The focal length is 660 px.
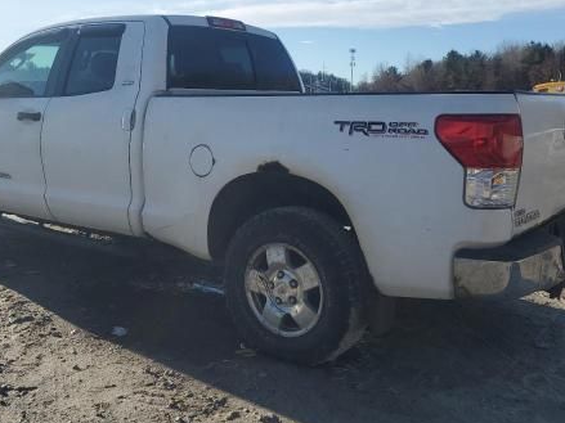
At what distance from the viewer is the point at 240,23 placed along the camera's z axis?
18.1 ft

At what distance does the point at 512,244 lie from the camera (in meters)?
3.52

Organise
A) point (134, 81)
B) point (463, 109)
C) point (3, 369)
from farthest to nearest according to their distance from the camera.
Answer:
point (134, 81) → point (3, 369) → point (463, 109)

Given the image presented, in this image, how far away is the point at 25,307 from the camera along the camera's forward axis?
194 inches

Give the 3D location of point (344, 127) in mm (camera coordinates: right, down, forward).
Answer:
(330, -451, 3587)

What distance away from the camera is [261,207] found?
4297mm

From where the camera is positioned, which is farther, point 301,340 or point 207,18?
point 207,18

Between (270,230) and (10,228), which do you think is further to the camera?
(10,228)

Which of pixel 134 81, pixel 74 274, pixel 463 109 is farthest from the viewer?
pixel 74 274

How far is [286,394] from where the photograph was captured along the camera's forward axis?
3.70 meters

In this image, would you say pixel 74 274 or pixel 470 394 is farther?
pixel 74 274

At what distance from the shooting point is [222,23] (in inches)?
209

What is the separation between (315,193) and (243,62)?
6.24 feet

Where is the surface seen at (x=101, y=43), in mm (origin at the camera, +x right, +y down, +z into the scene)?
(-1408, -1309, 5022)

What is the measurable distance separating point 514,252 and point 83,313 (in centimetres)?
306

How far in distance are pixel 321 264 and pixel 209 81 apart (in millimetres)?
1936

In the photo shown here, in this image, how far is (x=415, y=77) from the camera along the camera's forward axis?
45.2 meters

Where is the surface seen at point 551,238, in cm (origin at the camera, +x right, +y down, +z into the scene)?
(149, 15, 381)

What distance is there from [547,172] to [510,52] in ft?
212

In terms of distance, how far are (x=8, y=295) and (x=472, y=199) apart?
370 cm

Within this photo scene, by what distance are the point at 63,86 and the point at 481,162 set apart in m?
3.37

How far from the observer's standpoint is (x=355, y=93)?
367 centimetres

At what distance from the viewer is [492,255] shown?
11.0ft
